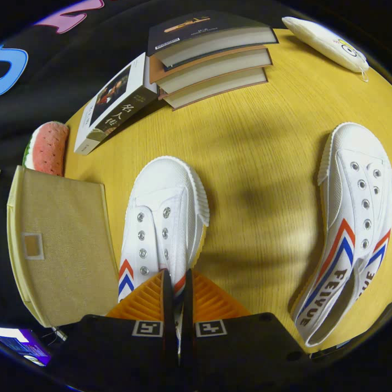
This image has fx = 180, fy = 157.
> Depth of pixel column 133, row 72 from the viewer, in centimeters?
24.3 centimeters
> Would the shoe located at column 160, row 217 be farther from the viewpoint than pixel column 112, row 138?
no
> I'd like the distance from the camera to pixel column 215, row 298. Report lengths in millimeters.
93 millimeters
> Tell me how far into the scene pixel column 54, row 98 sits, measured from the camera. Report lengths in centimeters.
43.0 centimeters
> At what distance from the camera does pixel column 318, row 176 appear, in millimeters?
148 millimeters
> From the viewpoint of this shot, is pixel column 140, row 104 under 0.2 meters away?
no
